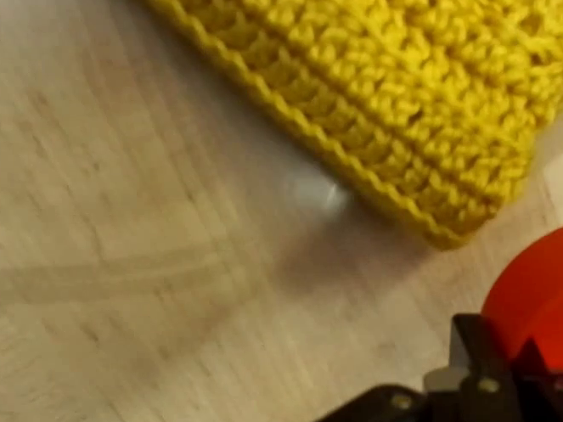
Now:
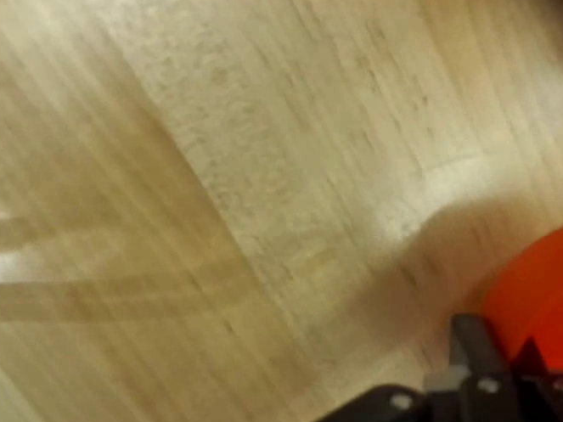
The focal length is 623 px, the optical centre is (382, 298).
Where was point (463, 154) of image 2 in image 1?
[141, 218]
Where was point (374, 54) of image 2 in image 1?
[37, 119]
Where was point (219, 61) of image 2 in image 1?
out of view
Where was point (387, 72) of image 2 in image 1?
[54, 137]
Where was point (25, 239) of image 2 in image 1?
out of view
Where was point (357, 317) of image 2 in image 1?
[35, 372]
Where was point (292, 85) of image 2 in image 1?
out of view
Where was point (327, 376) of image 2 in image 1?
out of view
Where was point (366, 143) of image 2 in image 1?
[34, 205]
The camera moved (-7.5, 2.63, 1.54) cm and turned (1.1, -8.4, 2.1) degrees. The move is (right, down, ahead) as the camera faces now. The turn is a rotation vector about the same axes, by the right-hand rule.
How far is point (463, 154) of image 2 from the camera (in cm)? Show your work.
Same point in image 1: (141, 218)
Lens distortion: small
With the camera's turn undone = (141, 218) rotated by (-1.1, 8.4, -2.1) degrees = (239, 240)
Disparity in x = 239 − 463 = -224 px
Pixels from centre = 239 − 382 = -143 px
Depth = (focal length × move right − pixels from centre × move ahead) / disparity = (623 × (-7.5) − (-143) × 1.54) / (-224) = (-4672.5 − (-220.22)) / (-224) = -4452.28 / (-224) = 19.9 cm
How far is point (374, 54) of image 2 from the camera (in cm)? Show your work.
Same point in image 1: (37, 119)
Lens distortion: small
With the camera's turn undone = (37, 119) rotated by (-1.1, 8.4, -2.1) degrees = (144, 153)
Disparity in x = 144 − 374 = -230 px
Pixels from centre = 144 − 382 = -238 px
Depth = (focal length × move right − pixels from centre × move ahead) / disparity = (623 × (-7.5) − (-238) × 1.54) / (-230) = (-4672.5 − (-366.52)) / (-230) = -4305.98 / (-230) = 18.7 cm
